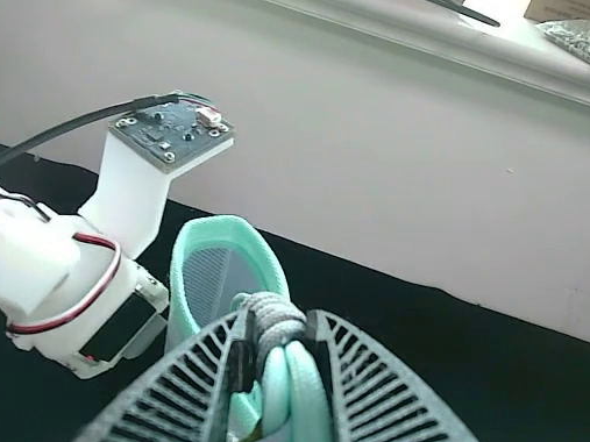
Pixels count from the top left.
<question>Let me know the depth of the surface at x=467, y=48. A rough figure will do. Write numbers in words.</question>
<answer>Fifteen inches</answer>
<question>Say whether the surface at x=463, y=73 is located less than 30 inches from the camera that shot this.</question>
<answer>Yep</answer>
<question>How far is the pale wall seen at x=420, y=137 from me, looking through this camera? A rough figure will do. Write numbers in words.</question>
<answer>Eighteen inches</answer>
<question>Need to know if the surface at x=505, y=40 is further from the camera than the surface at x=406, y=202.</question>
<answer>Nope</answer>
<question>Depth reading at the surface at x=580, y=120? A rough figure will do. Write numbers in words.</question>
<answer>Sixteen inches</answer>
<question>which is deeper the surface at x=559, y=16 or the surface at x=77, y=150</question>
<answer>The surface at x=77, y=150</answer>
